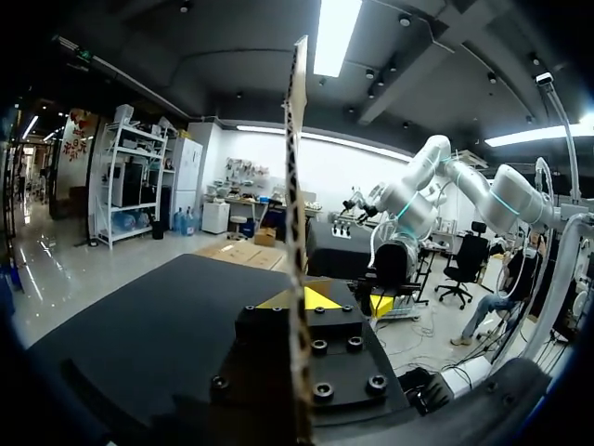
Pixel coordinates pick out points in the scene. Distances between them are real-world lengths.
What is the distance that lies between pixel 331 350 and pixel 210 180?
16.807 ft

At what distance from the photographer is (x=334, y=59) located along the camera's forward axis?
146.9 cm

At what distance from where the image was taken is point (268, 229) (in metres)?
4.138

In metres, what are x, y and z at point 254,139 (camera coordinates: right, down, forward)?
(-1.166, -2.071, 4.822)

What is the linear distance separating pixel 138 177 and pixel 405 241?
3410 millimetres

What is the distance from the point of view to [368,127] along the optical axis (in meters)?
4.307

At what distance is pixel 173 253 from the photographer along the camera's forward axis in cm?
237.9

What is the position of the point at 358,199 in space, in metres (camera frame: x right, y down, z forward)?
(0.680, -0.213, 2.150)

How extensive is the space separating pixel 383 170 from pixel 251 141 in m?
3.633

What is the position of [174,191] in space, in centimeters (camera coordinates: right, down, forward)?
(-245.0, -51.8, 330.6)

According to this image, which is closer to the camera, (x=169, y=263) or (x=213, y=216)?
(x=169, y=263)

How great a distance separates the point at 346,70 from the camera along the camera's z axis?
259.1 cm

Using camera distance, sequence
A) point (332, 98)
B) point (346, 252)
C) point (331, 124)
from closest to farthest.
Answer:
1. point (346, 252)
2. point (332, 98)
3. point (331, 124)

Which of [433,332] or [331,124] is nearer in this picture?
[433,332]

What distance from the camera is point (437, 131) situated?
3788 millimetres

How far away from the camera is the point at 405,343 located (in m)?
1.252

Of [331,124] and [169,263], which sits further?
[331,124]

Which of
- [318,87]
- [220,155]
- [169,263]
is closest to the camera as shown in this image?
[169,263]

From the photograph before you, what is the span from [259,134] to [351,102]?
2.490 meters

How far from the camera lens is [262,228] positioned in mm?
4235

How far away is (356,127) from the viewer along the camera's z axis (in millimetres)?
4312

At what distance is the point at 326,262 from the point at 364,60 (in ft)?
9.908

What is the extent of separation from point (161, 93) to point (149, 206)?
233.0cm
